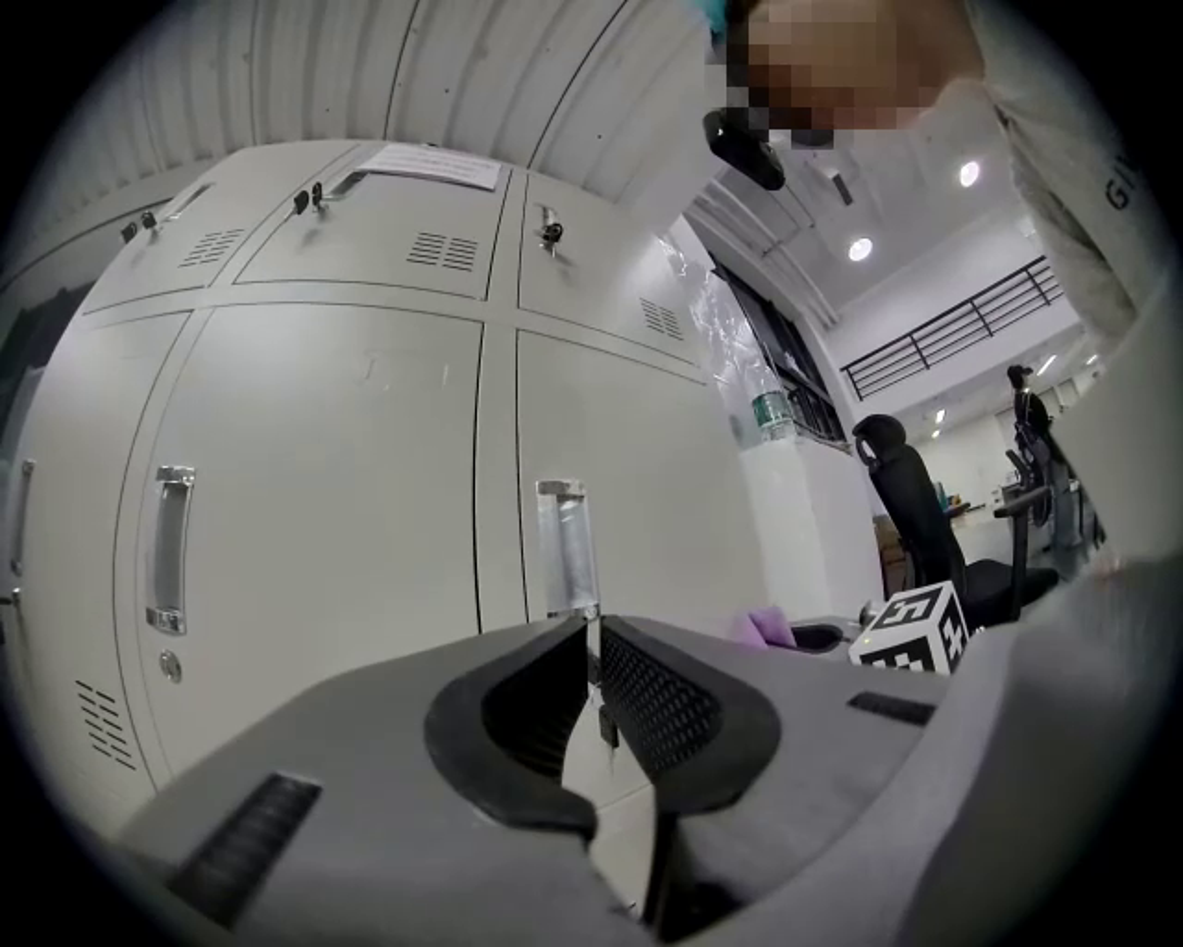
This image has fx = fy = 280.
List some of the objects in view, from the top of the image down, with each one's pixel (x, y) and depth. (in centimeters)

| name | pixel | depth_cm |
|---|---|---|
| gray metal locker cabinet | [607, 272] | 34.7 |
| plastic water bottle | [771, 409] | 46.1 |
| gray metal locker cabinet | [655, 455] | 27.6 |
| purple cloth | [764, 627] | 24.4 |

